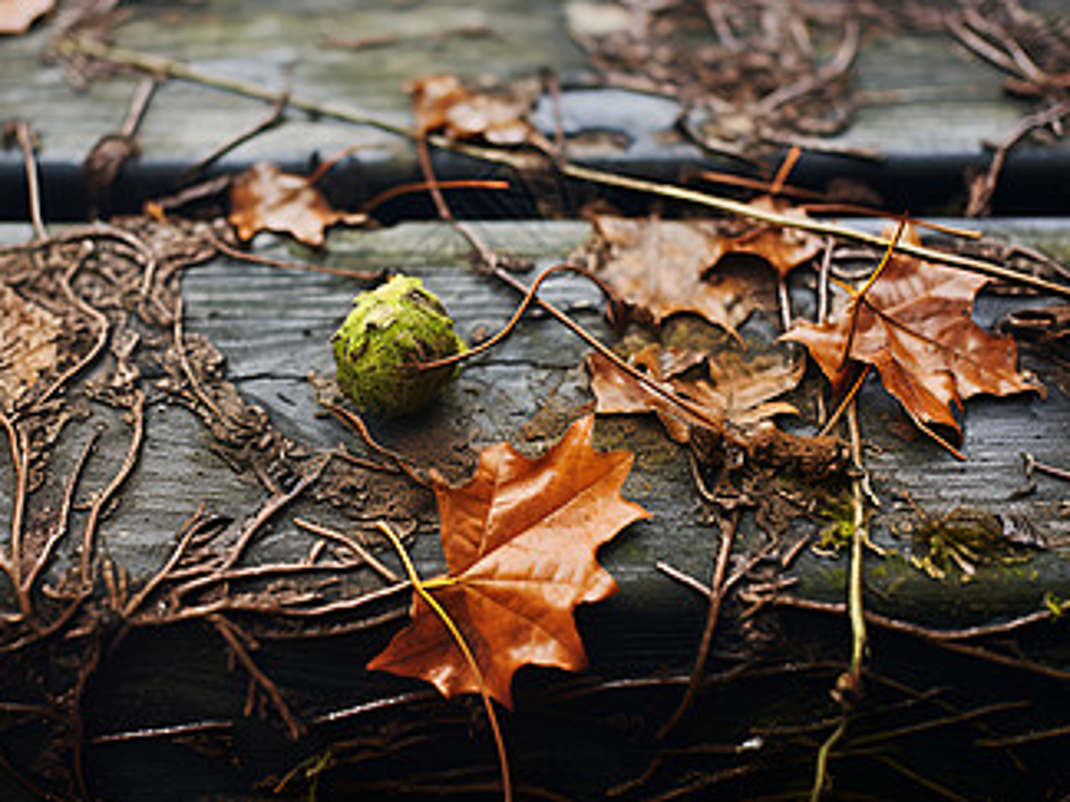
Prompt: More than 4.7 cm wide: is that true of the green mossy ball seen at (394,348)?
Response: Nope

